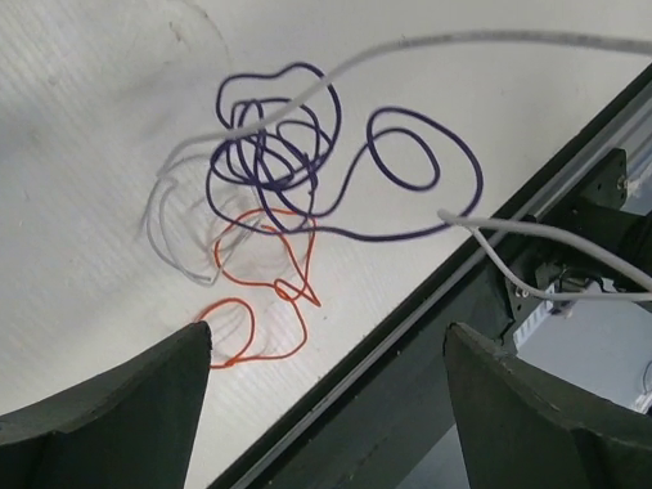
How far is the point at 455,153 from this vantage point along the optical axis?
1.209ft

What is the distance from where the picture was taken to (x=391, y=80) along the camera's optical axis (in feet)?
1.034

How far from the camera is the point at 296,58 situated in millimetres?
273

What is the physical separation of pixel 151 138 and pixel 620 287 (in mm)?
381

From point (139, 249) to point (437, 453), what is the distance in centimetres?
35.5

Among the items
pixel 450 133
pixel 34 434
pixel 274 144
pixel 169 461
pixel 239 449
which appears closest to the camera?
pixel 34 434

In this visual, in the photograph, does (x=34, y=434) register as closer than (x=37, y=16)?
Yes

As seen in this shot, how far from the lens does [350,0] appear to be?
283 mm

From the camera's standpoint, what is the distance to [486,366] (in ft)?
0.358

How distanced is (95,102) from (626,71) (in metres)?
0.470

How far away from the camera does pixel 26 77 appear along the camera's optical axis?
0.205 metres

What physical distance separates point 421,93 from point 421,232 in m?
0.097

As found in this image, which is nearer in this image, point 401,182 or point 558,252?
point 401,182

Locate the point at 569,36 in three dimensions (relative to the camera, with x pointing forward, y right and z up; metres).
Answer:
(0.408, 0.194, 0.166)

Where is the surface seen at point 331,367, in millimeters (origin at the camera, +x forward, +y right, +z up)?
(355, 4, -88)

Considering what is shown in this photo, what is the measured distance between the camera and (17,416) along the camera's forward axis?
80 mm

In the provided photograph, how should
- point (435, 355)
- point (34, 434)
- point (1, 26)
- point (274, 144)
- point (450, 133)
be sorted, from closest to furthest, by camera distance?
1. point (34, 434)
2. point (1, 26)
3. point (274, 144)
4. point (450, 133)
5. point (435, 355)

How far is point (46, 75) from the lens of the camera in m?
0.209

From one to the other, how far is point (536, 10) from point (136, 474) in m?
0.403

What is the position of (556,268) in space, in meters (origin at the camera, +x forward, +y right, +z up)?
(0.478, 0.221, -0.023)

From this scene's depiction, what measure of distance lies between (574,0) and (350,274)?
28.1 centimetres

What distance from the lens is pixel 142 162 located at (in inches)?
9.48
